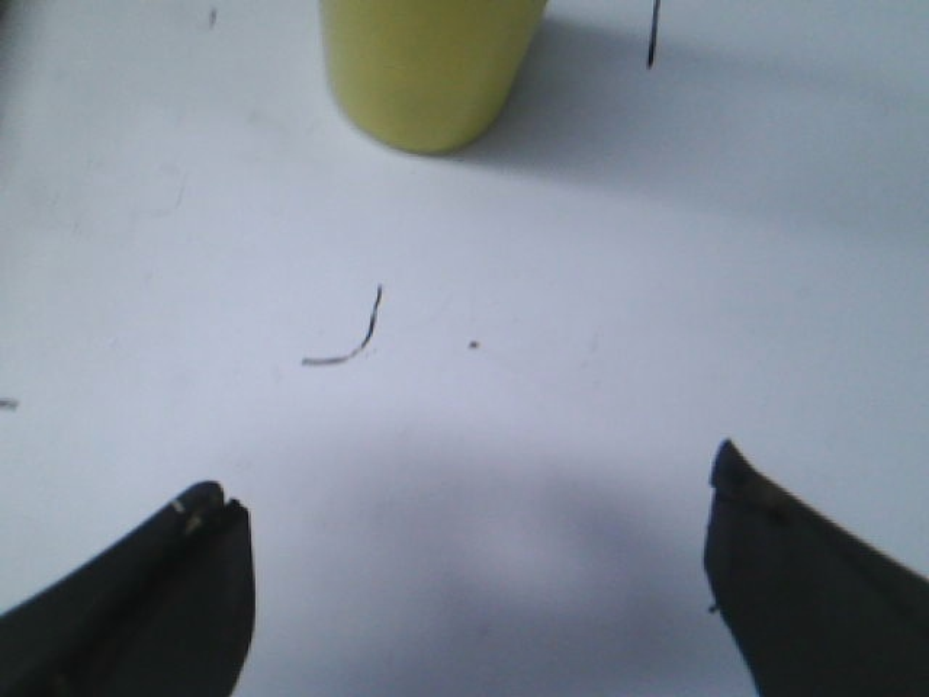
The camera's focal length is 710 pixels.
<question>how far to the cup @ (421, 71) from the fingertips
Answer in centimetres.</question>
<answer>13.2 centimetres away.</answer>
